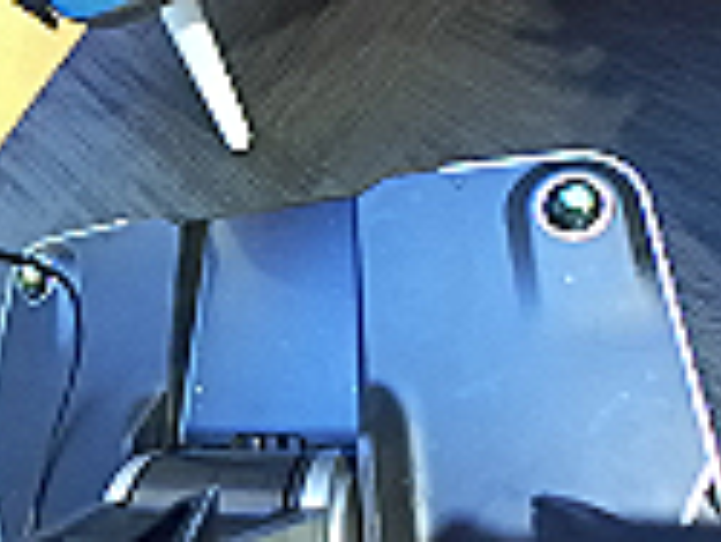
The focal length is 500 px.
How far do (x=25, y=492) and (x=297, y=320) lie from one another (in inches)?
12.79

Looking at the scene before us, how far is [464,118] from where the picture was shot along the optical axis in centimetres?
78.3

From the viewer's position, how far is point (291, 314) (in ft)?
1.664

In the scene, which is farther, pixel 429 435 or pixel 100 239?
pixel 100 239

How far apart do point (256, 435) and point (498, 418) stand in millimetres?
214

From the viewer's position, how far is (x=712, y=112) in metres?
0.718

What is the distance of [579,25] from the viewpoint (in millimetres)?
778

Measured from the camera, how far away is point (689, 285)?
675mm

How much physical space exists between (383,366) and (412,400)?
3.7 cm

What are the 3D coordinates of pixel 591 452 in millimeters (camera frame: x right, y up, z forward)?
(165, -132, 386)

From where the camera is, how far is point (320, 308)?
50.4 cm

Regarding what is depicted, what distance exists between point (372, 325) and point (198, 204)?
51.1cm

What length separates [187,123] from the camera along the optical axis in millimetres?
880

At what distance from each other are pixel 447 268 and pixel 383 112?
17.17 inches

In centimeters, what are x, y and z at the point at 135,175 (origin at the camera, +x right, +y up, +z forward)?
(-41.1, 17.5, 87.9)

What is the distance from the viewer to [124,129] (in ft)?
2.973

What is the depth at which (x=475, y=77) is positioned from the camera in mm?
792

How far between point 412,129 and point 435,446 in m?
0.529

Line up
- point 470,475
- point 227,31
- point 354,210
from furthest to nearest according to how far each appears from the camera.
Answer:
point 227,31
point 354,210
point 470,475

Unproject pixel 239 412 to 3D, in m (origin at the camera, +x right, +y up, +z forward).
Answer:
(-0.117, -0.136, 0.473)

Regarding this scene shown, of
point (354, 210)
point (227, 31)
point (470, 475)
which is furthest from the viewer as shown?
point (227, 31)

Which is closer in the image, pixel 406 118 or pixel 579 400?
pixel 579 400

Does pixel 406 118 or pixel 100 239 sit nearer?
pixel 100 239
